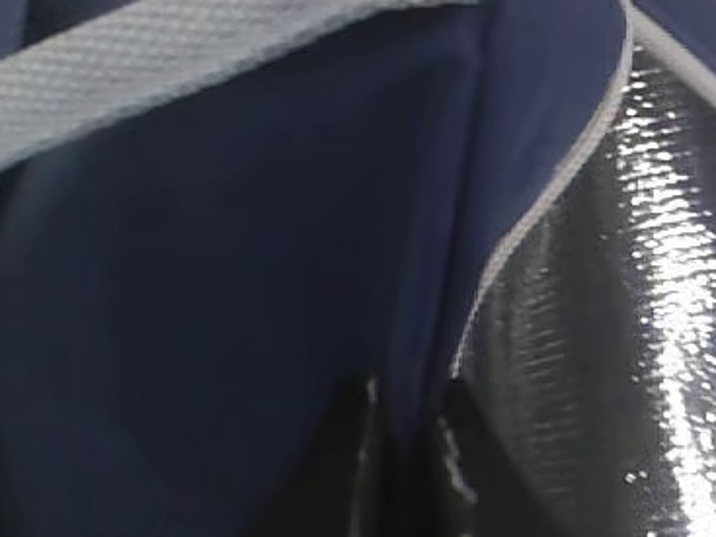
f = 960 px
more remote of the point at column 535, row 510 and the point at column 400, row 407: the point at column 400, row 407
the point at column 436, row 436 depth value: 0.101 m
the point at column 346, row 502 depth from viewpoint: 0.088 m
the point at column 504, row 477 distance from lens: 0.093 m
